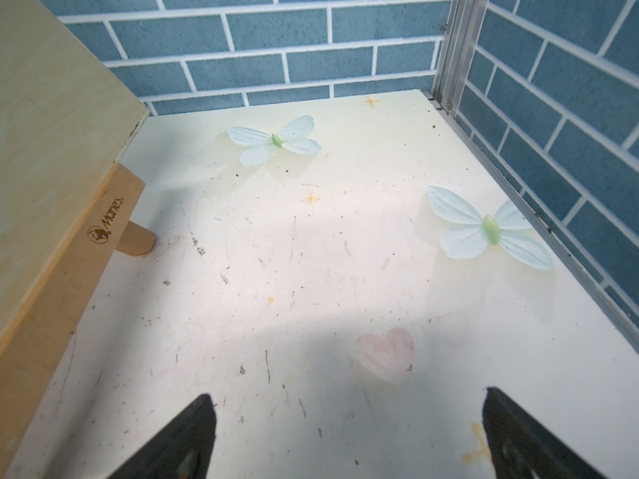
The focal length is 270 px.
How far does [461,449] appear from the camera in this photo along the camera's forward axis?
0.131 meters

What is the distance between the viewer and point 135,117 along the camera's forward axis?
244 millimetres

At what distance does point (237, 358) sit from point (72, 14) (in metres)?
0.409

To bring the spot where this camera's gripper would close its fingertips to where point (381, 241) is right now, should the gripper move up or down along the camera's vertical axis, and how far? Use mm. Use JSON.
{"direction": "up", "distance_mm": 52}

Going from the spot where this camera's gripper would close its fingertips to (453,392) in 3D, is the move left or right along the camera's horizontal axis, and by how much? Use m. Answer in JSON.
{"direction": "right", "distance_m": 0.069}

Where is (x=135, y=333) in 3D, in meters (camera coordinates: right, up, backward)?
(-0.122, -0.059, -0.188)

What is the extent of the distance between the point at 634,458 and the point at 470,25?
1.431ft

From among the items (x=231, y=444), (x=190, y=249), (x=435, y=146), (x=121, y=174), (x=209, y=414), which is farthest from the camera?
(x=435, y=146)

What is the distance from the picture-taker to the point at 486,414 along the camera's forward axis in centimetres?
8.5

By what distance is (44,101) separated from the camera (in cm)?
18.2

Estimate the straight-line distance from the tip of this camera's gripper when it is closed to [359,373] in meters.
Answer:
0.072

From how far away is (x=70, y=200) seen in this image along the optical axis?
0.175 m

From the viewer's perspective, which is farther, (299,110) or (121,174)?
(299,110)

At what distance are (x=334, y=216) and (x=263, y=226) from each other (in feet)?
0.206

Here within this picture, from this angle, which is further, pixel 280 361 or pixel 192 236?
pixel 192 236

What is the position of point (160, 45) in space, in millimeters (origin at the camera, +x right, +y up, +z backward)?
(-193, 221, -355)

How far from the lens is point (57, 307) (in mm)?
139

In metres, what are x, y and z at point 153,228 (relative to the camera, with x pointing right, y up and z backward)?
(-0.144, 0.008, -0.250)

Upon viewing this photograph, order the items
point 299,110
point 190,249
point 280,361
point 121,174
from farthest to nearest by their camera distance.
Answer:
point 299,110 > point 190,249 > point 121,174 > point 280,361

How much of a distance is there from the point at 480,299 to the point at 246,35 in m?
0.382

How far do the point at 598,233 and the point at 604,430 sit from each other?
0.179 meters

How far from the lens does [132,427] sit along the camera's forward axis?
153 millimetres

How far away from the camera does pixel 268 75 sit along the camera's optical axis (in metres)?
0.383

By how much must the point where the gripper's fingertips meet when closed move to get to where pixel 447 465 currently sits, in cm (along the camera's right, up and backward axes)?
(5.7, -5.3, -3.5)

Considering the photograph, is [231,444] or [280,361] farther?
[280,361]

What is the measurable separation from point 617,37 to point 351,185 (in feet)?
0.782

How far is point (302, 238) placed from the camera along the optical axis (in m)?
0.230
